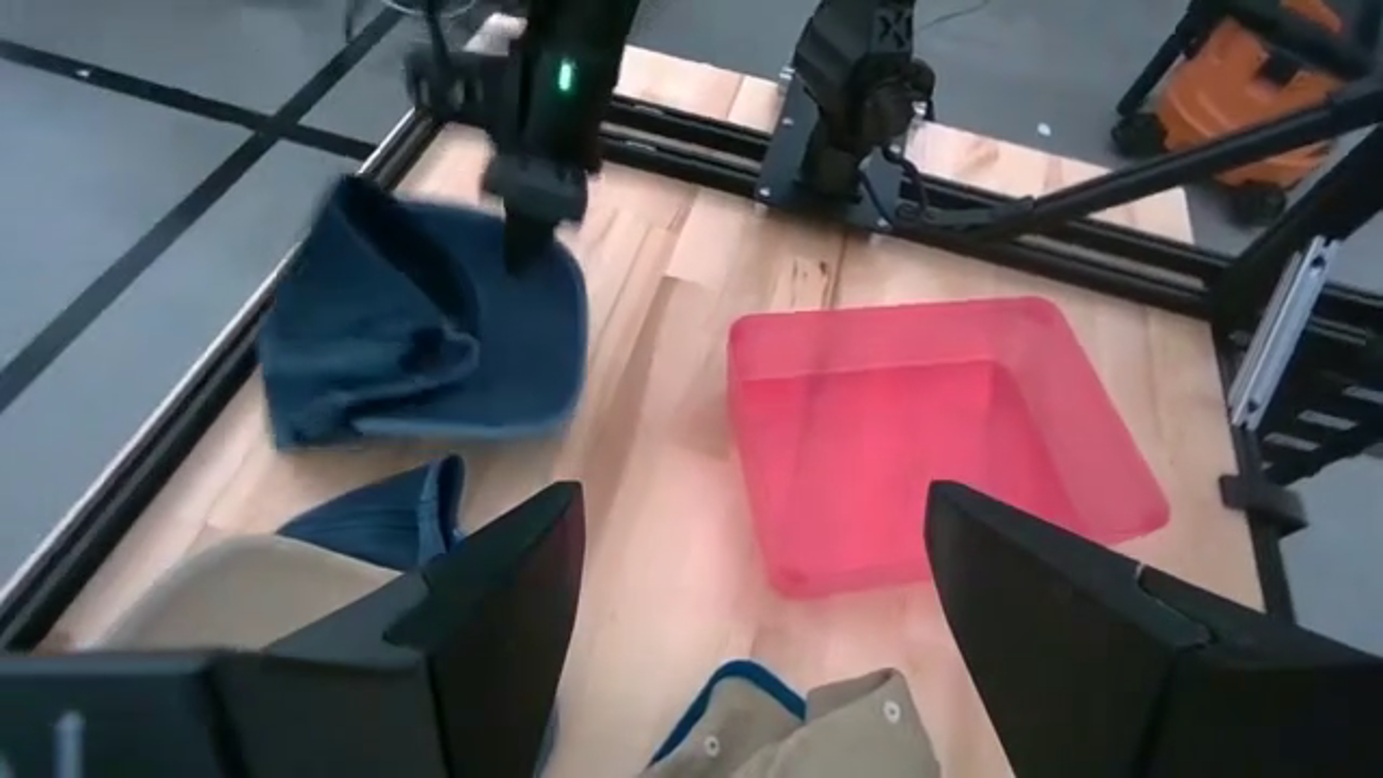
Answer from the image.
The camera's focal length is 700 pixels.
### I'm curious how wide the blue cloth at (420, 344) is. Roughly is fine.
~22 centimetres.

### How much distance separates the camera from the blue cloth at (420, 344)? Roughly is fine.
~49 centimetres.

